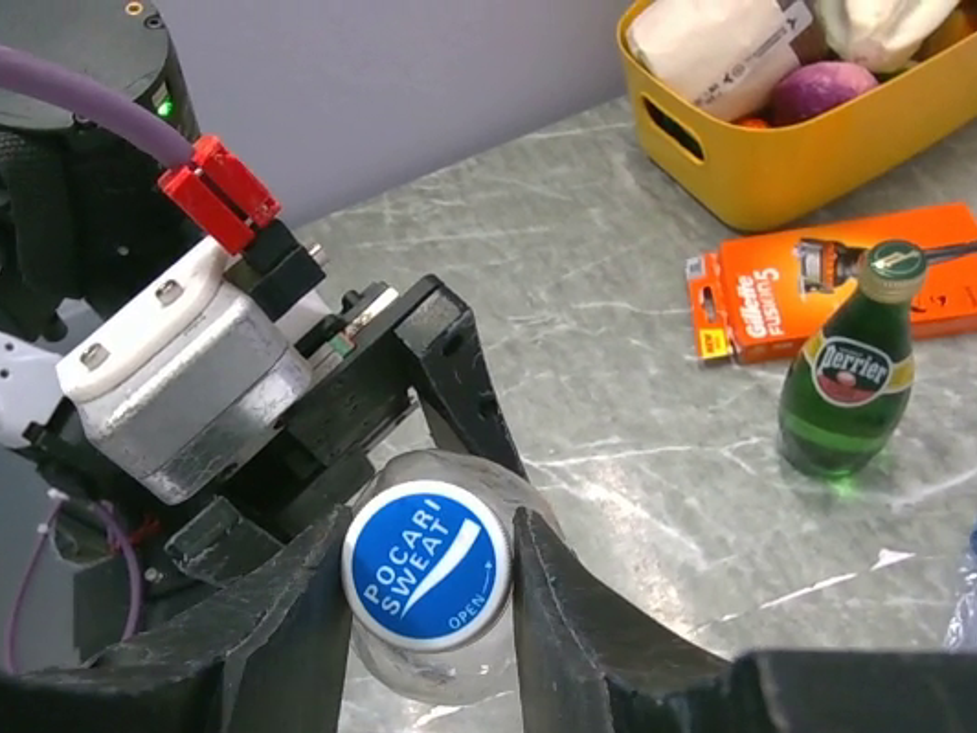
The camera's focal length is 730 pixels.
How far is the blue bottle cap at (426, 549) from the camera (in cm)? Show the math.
Actual span: about 3.0 cm
Edges: (426, 480), (426, 651)
Span in pixels = 651 - 480 = 171 px
Distance from the camera = focal length * actual span / span in pixels = 730 * 3.0 / 171 = 12.8 cm
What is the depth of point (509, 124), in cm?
74.6
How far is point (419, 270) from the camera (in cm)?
67.1
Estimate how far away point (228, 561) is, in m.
0.199
